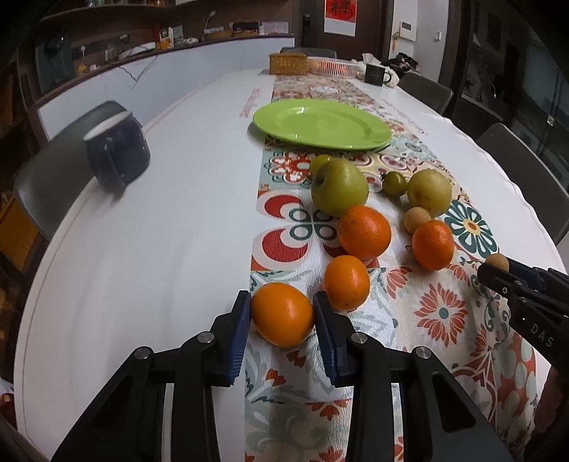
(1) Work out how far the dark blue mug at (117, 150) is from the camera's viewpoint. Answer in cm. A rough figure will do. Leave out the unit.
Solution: 19
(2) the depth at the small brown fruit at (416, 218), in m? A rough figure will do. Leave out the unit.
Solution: 0.16
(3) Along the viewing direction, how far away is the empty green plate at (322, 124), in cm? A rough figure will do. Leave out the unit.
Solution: 31
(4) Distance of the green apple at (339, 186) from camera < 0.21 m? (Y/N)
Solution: Y
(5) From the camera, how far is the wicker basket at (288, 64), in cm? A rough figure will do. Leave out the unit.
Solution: 67
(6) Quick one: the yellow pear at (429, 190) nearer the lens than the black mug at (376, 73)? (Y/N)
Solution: Y
